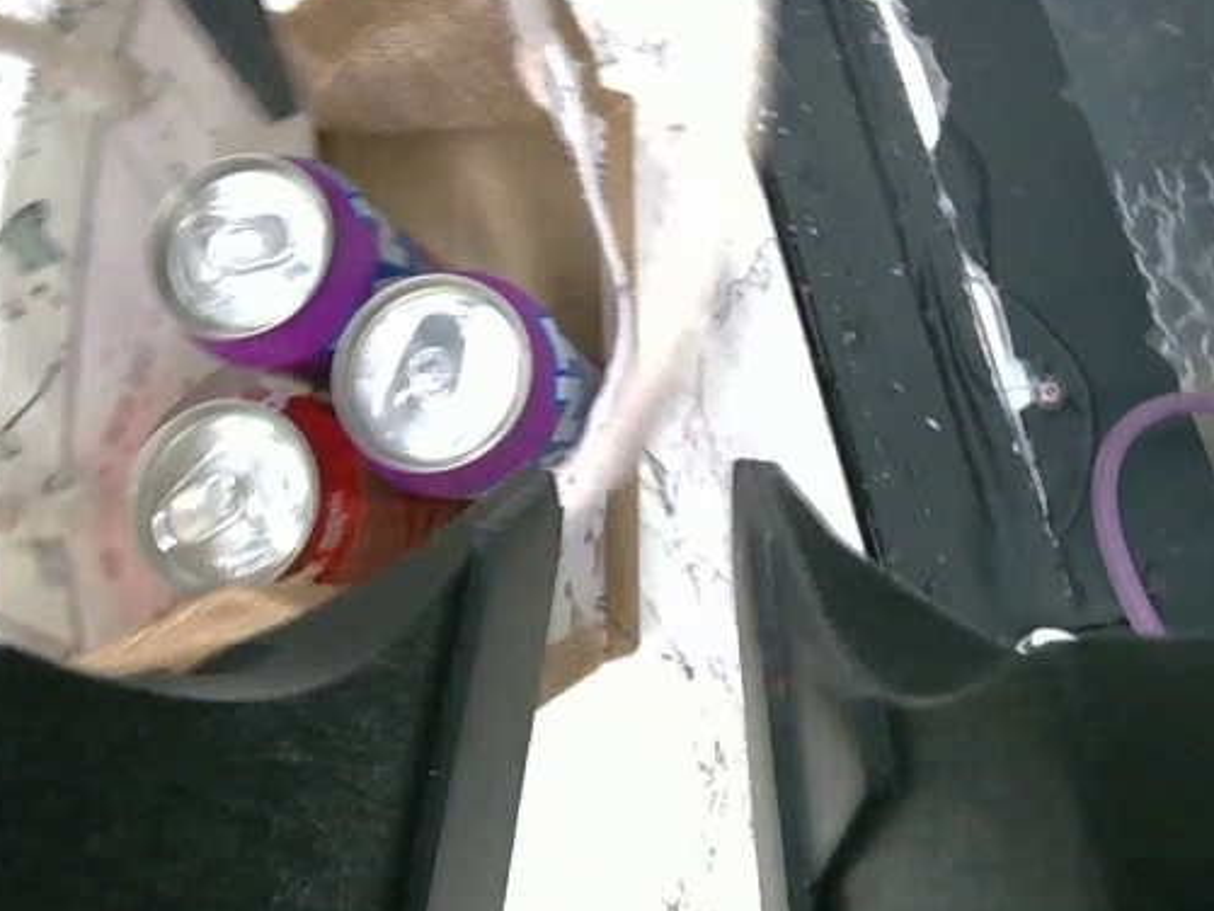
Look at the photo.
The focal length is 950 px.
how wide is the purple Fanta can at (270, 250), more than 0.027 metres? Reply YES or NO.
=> YES
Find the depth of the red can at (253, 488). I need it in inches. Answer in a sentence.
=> Relative to the camera, the red can at (253, 488) sits at a depth of 10.0 inches.
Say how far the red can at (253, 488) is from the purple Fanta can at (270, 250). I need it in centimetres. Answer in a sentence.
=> The real-world distance between the red can at (253, 488) and the purple Fanta can at (270, 250) is approximately 6.6 centimetres.
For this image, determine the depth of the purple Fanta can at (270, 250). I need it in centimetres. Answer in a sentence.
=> The purple Fanta can at (270, 250) has a depth from the camera of 26.6 centimetres.
